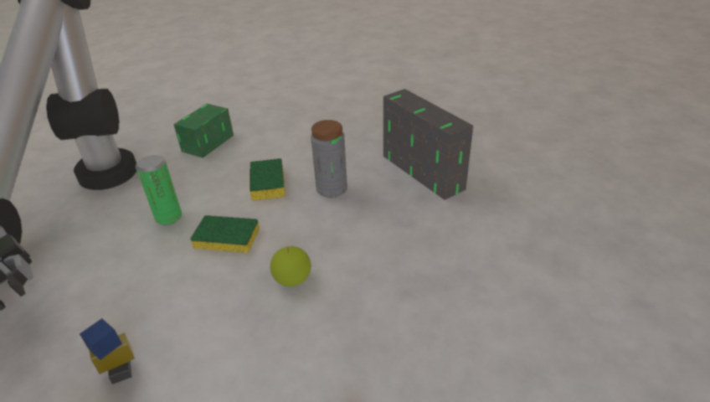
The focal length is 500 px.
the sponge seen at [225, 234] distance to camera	923 mm
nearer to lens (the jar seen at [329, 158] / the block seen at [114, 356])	the block
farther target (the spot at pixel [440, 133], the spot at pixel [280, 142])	the spot at pixel [280, 142]
